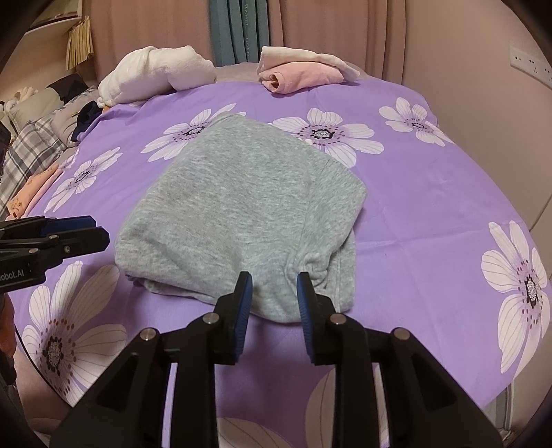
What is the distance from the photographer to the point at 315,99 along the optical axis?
471 mm

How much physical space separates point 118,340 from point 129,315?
0.092 ft

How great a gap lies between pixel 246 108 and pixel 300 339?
1.686ft

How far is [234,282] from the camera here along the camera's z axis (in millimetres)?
128

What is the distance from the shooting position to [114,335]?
0.128 meters

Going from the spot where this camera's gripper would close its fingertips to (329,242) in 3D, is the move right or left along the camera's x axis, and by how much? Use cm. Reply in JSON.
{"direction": "right", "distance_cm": 3.5}

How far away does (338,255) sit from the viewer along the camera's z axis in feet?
0.512

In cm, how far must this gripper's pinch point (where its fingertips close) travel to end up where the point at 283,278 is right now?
0.4

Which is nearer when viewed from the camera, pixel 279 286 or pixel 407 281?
pixel 279 286

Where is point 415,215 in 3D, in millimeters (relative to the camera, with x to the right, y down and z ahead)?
(168, -12, 217)

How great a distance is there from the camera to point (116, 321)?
0.137m

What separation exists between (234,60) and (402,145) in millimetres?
1237

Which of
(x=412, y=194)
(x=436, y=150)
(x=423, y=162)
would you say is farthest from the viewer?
(x=436, y=150)

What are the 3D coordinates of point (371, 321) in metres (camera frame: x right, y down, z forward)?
(0.073, 0.074, 0.140)

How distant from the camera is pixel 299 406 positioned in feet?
0.332

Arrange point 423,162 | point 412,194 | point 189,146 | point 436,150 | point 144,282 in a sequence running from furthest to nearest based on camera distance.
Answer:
point 436,150 → point 423,162 → point 412,194 → point 189,146 → point 144,282

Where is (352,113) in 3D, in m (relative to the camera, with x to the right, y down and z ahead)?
(0.187, -0.279, 0.452)

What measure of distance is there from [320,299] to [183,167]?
5.99 inches

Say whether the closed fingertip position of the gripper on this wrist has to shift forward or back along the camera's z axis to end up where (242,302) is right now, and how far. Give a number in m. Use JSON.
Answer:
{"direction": "back", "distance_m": 0.036}

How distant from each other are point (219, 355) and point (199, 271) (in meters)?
0.070

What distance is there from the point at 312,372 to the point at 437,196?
27.9 centimetres

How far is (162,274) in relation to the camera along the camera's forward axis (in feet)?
0.423

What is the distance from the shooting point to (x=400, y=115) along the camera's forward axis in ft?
1.550

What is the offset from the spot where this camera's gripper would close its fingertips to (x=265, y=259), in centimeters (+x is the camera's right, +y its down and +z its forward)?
(-0.9, -1.3, 1.5)

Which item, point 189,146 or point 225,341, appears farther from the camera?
point 189,146

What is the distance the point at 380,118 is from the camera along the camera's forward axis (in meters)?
0.455

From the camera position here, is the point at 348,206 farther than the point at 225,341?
Yes
